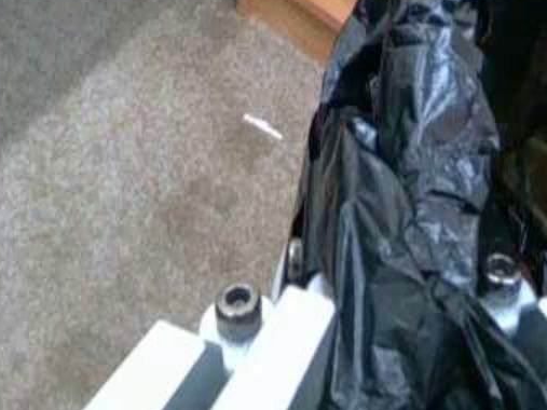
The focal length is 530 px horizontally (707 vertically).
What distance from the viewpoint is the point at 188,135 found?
59.3 centimetres

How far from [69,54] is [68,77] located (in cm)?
2.7

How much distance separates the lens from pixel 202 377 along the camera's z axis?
0.087 m

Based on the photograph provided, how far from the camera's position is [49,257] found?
49.3 centimetres

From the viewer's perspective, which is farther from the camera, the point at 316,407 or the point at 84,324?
the point at 84,324

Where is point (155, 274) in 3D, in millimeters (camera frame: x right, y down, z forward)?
(-107, 47, 508)

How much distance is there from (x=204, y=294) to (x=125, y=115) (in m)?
0.183

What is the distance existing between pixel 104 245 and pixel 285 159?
20.6 centimetres

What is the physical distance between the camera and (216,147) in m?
0.593

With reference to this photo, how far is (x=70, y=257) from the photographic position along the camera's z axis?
49.7cm

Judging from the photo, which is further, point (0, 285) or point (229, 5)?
point (229, 5)

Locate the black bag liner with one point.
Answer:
(426, 117)

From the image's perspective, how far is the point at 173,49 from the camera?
649mm

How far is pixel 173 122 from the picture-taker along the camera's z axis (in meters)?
0.596

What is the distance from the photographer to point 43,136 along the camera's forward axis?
0.551 metres

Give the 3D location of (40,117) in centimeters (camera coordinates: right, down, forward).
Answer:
(-23.5, -6.9, 56.1)

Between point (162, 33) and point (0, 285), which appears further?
point (162, 33)

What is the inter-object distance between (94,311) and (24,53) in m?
0.254
